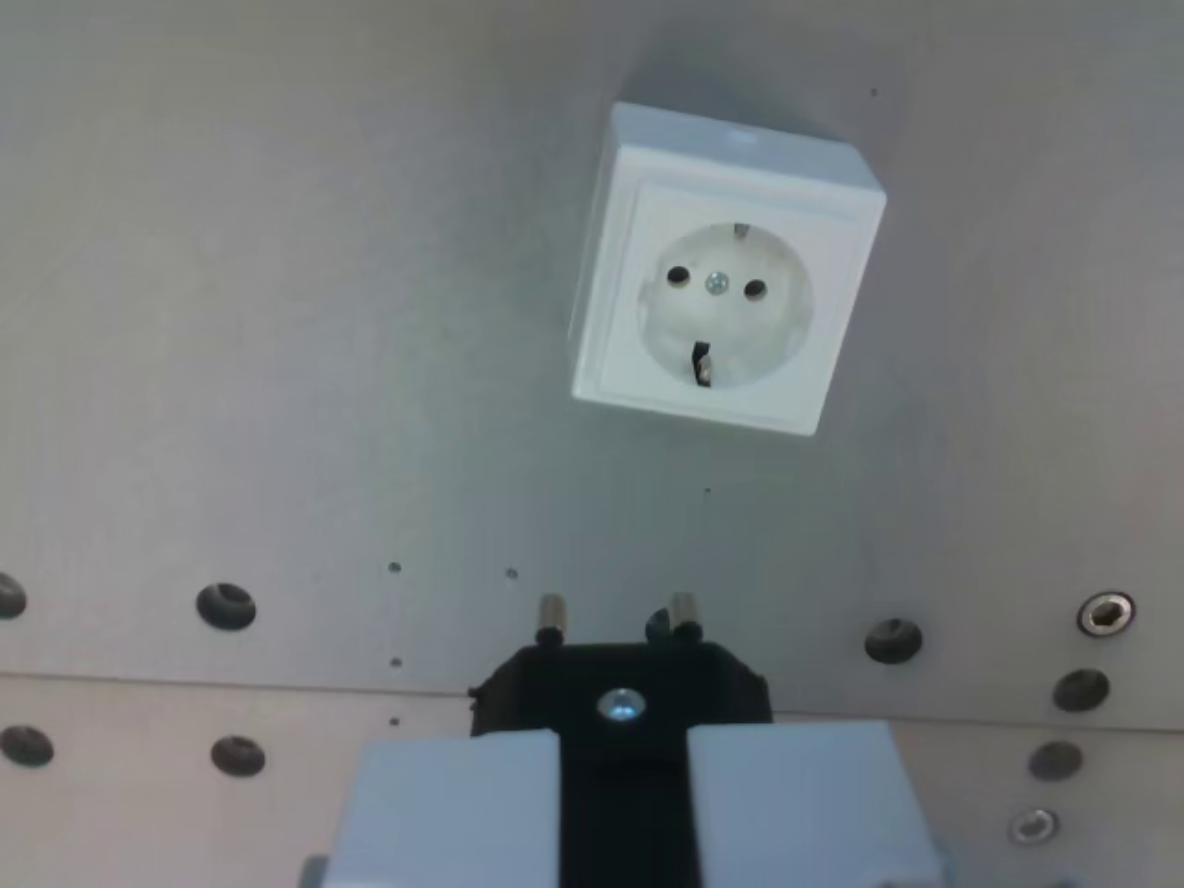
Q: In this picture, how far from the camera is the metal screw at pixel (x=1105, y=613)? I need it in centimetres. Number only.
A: 35.4
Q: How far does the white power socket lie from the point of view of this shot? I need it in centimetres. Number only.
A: 26.6
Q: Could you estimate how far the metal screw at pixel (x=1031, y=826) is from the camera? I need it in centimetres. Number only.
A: 39.7
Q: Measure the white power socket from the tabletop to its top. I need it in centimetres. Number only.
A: 5.2
